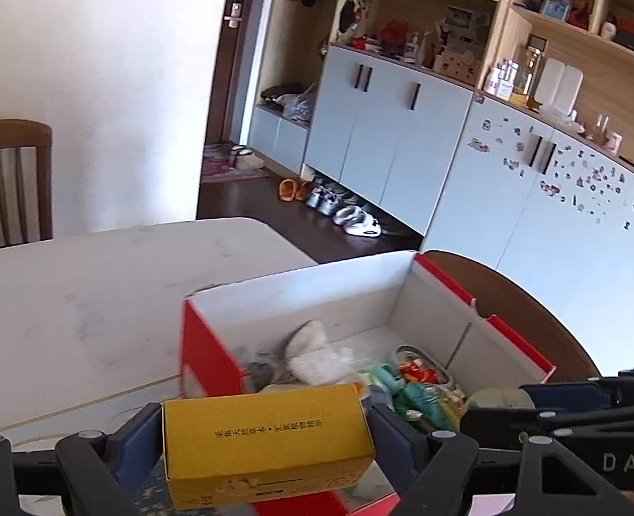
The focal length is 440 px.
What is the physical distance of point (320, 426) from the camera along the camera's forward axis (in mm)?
127

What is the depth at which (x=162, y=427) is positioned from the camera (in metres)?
0.121

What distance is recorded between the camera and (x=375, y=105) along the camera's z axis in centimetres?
230.6

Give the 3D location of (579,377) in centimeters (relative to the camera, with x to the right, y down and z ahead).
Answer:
(39.0, 16.1, 55.5)

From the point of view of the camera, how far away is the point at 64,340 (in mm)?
392

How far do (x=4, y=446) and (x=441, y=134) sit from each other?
86.46 inches

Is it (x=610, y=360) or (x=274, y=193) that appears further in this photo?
(x=274, y=193)

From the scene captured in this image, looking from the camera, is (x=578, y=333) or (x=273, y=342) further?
(x=578, y=333)

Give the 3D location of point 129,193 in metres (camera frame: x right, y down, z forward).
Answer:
(-0.580, -0.212, 1.299)

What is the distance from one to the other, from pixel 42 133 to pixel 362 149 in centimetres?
180.3

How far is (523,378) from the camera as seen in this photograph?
15.79 inches

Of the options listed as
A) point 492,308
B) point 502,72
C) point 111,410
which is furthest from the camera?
point 502,72

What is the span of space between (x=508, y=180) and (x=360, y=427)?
1.956 meters

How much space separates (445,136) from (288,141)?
117.1 cm

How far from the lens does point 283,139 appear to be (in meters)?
2.907

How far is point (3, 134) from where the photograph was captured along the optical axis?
0.859 meters

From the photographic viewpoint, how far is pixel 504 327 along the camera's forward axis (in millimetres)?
417

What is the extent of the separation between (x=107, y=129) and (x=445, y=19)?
1967 mm

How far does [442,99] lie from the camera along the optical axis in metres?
2.011

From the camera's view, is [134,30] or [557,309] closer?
[134,30]

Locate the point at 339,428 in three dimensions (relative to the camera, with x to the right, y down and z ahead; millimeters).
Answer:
(8, 51, 127)

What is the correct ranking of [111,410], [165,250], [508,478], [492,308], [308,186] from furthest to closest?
[308,186] → [492,308] → [165,250] → [111,410] → [508,478]

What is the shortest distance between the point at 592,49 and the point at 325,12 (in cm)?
179.0
